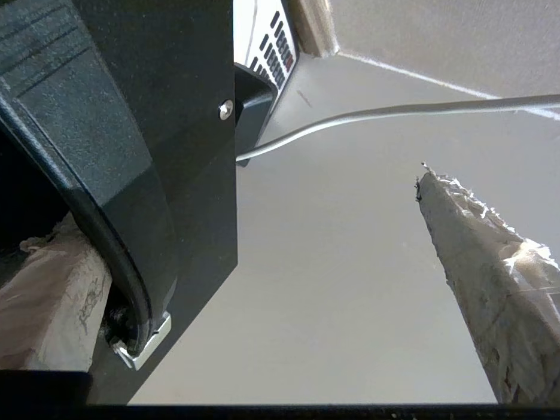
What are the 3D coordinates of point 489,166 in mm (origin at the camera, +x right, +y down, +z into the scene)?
(226, -47, 441)

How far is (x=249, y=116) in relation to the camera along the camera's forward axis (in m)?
0.299

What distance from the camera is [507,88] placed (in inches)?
16.71

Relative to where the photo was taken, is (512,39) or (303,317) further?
(303,317)

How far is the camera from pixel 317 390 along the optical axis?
1.515 ft

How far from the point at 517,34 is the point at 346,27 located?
0.545 feet

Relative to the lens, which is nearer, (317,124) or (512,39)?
(512,39)

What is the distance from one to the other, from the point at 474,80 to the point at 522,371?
0.426m

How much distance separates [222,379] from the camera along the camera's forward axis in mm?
495

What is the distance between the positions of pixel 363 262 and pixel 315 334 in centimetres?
10.4

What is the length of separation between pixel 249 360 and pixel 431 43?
415 millimetres

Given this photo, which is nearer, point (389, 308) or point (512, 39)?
point (512, 39)

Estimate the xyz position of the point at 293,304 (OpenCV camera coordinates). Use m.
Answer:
(0.015, 0.117, 0.481)

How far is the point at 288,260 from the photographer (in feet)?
1.607

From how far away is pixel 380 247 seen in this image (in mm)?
462

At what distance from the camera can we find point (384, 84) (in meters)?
0.482

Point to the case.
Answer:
[146,143]

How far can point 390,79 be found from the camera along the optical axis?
0.481 m
